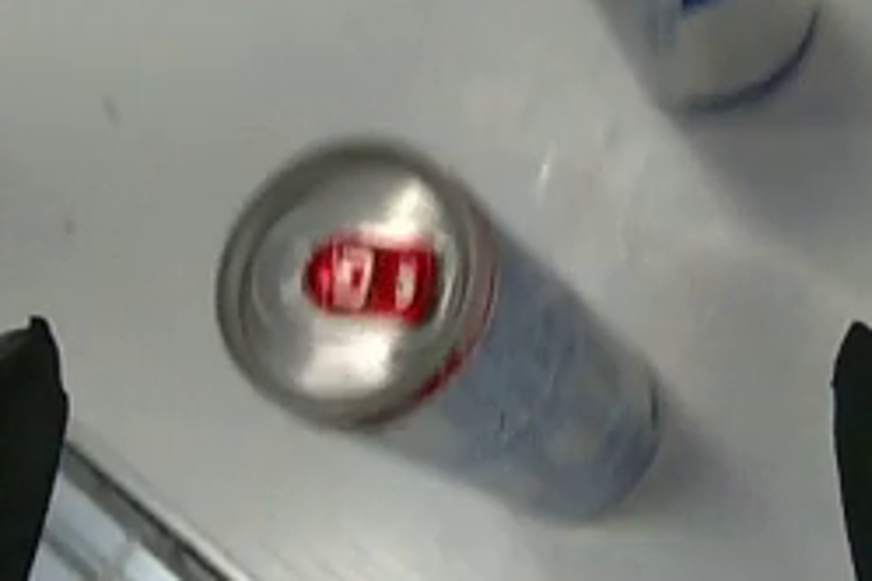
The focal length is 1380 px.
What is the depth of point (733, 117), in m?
0.38
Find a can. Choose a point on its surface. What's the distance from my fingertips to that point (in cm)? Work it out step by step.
Where the fingertips would meet: pixel (442, 370), depth: about 14.9 cm
Can: pixel (386, 313), depth: about 24.2 cm
Forward = object depth - fingertip depth = 24.2 - 14.9 = 9.3 cm
Right of the fingertips: about -1.3 cm
Down from the fingertips: about 0.1 cm
Distance = sqrt(forward^2 + right^2 + down^2) = sqrt(9.3^2 + (-1.3)^2 + 0.1^2) = 9.4 cm
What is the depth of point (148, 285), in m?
0.43
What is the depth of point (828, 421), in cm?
34.3
